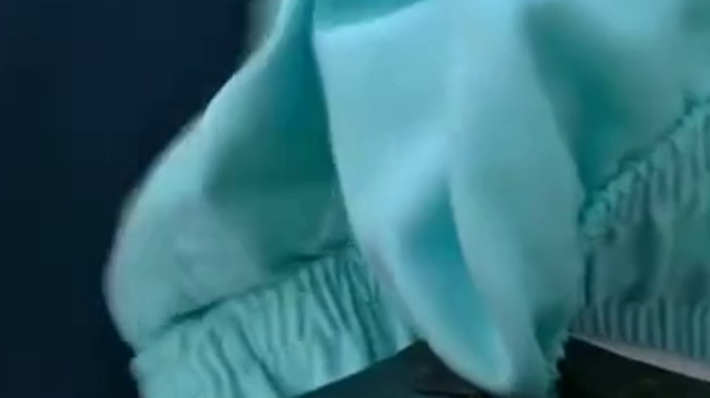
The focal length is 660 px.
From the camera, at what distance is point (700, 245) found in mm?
96

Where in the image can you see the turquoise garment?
(478, 328)

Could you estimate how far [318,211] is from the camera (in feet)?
0.368

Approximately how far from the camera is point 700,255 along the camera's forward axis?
0.317ft

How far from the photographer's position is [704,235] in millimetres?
96

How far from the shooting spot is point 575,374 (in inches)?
2.91

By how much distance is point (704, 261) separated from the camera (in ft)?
0.317

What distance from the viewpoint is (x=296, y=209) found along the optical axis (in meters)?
0.112

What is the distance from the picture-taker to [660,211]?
97 millimetres
